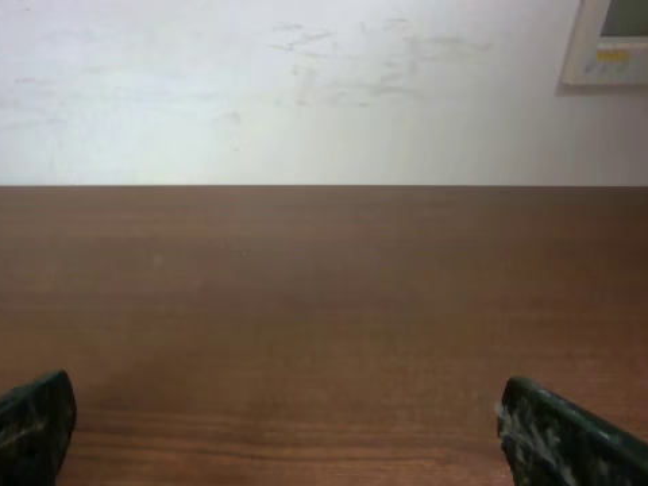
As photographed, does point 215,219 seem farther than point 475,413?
Yes

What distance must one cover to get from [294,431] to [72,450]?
0.139 m

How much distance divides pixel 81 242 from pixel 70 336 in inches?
6.50

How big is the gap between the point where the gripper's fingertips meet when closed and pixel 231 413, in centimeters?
21.8

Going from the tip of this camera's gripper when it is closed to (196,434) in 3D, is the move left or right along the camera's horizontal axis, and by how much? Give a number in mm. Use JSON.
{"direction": "left", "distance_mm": 74}

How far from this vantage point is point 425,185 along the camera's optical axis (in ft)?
2.084

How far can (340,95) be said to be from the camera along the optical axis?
0.565 m

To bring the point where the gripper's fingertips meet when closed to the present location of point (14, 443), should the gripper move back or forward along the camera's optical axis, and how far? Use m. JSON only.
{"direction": "back", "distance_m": 0.023}

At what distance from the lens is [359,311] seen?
38.9cm

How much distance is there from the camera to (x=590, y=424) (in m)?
0.074

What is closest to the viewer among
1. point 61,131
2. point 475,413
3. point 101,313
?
point 475,413

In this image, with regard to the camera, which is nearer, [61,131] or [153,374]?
[153,374]

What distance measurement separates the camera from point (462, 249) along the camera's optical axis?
19.15 inches

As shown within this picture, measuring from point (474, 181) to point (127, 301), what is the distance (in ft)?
1.589

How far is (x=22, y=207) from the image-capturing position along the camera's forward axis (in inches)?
21.37

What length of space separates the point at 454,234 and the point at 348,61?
0.248 m

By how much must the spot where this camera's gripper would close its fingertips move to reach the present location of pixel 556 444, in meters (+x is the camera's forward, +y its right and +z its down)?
(-0.015, 0.048, 0.001)

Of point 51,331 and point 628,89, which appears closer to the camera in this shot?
point 51,331

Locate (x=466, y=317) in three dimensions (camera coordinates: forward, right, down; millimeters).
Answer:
(386, 121, 64)

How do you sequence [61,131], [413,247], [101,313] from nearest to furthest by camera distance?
[101,313], [413,247], [61,131]

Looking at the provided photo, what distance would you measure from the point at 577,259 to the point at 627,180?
0.847ft

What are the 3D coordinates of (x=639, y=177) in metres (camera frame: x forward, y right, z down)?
(0.645, 0.441, -0.092)

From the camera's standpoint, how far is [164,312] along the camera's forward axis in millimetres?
376

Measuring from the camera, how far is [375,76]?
556 millimetres

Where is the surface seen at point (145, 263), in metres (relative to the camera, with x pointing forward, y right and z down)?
(0.441, -0.185, 0.022)

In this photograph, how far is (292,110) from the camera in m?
0.572

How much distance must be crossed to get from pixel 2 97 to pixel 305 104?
401mm
